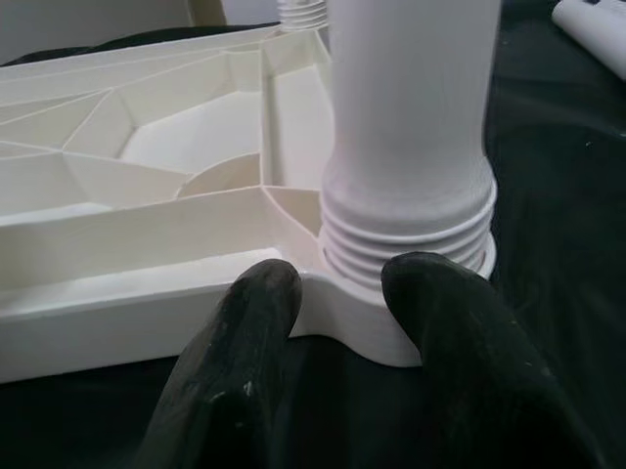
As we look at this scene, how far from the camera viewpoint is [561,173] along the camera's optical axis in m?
0.184

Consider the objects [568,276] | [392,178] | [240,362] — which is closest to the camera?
[240,362]

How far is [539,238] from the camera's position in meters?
0.152

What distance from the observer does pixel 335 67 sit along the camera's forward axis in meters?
0.087

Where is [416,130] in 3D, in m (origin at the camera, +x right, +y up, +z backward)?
(0.022, 0.021, -0.083)

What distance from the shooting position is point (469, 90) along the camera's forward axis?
0.266 feet

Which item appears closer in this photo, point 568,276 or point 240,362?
point 240,362

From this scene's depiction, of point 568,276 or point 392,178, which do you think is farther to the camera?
point 568,276

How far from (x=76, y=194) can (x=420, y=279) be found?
0.176 meters

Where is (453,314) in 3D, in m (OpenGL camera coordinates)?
(0.025, -0.015, -0.070)

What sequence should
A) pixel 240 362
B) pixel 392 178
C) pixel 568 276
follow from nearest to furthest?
pixel 240 362, pixel 392 178, pixel 568 276

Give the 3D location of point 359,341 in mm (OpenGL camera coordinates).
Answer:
(14, -33, -117)

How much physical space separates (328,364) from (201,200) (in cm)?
6.9

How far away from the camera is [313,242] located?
4.74 inches

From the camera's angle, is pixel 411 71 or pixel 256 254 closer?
pixel 411 71

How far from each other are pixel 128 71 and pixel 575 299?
30.2 cm

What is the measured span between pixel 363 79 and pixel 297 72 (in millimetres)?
250

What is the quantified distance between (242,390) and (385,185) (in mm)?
55

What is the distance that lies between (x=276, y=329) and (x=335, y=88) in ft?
0.180

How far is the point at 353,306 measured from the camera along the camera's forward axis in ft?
0.355

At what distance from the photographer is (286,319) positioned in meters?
0.078

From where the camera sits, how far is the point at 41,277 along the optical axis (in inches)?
5.88

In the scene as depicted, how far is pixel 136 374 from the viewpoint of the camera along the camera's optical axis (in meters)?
0.125
